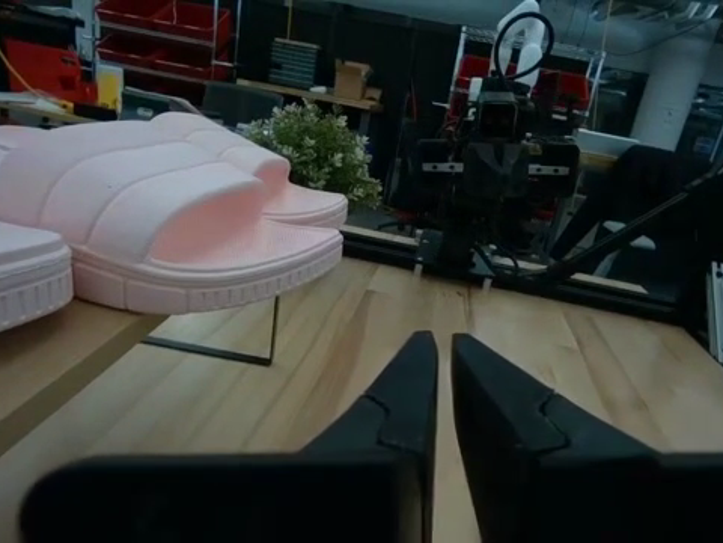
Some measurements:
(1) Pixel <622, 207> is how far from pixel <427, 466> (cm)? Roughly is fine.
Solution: Roughly 246 cm in a straight line.
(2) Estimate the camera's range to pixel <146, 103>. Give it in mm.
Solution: Close to 2234 mm.
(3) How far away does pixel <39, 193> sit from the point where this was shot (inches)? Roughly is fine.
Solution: 8 in.
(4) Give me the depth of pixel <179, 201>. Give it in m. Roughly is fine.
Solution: That's 0.21 m.
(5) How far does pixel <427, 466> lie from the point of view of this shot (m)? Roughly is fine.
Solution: I'd say 0.06 m.
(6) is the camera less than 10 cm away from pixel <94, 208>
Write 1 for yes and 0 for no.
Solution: 0
